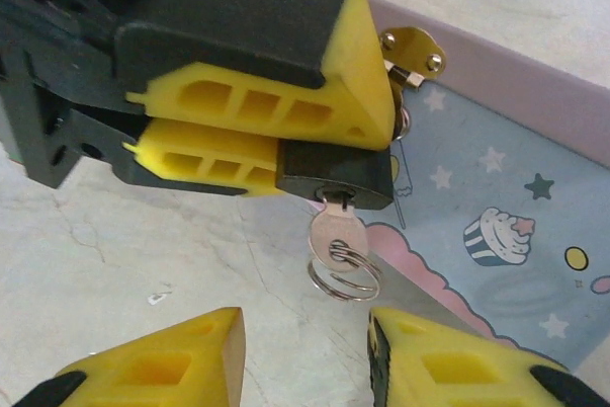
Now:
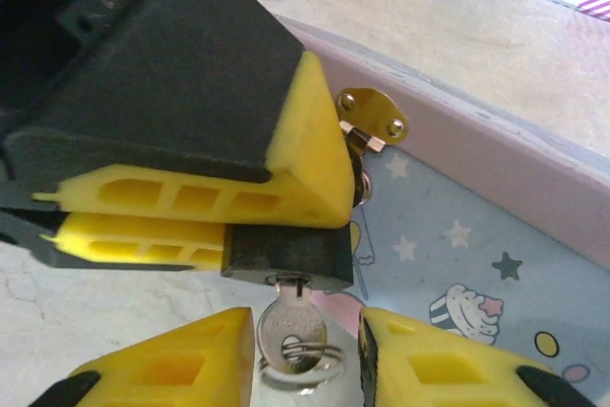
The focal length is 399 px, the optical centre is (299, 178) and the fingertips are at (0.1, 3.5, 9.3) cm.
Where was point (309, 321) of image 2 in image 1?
[353, 231]
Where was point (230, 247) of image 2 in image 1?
[282, 163]
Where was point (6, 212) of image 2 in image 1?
[99, 118]
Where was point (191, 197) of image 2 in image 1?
[254, 106]
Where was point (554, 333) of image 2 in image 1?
[584, 248]
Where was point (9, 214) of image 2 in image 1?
[101, 121]
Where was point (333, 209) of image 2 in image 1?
[376, 126]
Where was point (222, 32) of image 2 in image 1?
out of view
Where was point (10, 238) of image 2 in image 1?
[97, 151]
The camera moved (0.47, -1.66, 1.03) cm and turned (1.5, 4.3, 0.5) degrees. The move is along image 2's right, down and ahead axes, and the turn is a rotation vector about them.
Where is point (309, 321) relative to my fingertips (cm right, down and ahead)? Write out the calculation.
Same point in image 1: (353, 231)
Lens distortion: small
Without the rotation = (353, 231) rotated by (-1.5, -4.3, -0.5) degrees = (323, 241)
Shift in y = 241 − 321 = -80 px
Pixels from centre = 241 − 178 = 63 px
Depth = (focal length × move down − pixels from centre × move ahead) ÷ shift = (399 × (-1.66) − 63 × 1.03) ÷ (-80) = (-662.34 − 64.89) ÷ (-80) = -727.23 ÷ (-80) = 9.1 cm
Right of the camera = (x − centre x) × depth ÷ focal length = (309 − 299) × 9.1 ÷ 399 = 0.2 cm
Down from the camera = (y − centre y) × depth ÷ focal length = (321 − 178) × 9.1 ÷ 399 = 3.3 cm
From the fingertips = (right, down, depth) − fingertips = (0.2, 3.3, 9.1) − (0.1, 3.5, 9.3) = (0.1, -0.2, -0.2) cm
Between the fingers? yes
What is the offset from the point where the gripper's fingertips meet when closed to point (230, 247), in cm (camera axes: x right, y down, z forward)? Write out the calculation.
Same point in image 1: (282, 163)
Lens distortion: small
Without the rotation = (282, 163) rotated by (-1.5, -4.3, -0.5) degrees = (252, 174)
Shift in y = 174 − 247 = -73 px
Pixels from centre = 174 − 178 = -4 px
Depth = (focal length × move down − pixels from centre × move ahead) ÷ shift = (399 × (-1.66) − (-4) × 1.03) ÷ (-73) = (-662.34 − (-4.12)) ÷ (-73) = -658.22 ÷ (-73) = 9.0 cm
Right of the camera = (x − centre x) × depth ÷ focal length = (230 − 299) × 9.0 ÷ 399 = -1.6 cm
Down from the camera = (y − centre y) × depth ÷ focal length = (247 − 178) × 9.0 ÷ 399 = 1.6 cm
From the fingertips = (right, down, depth) − fingertips = (-1.6, 1.6, 9.0) − (0.1, 3.5, 9.3) = (-1.7, -1.9, -0.3) cm
Between the fingers? no
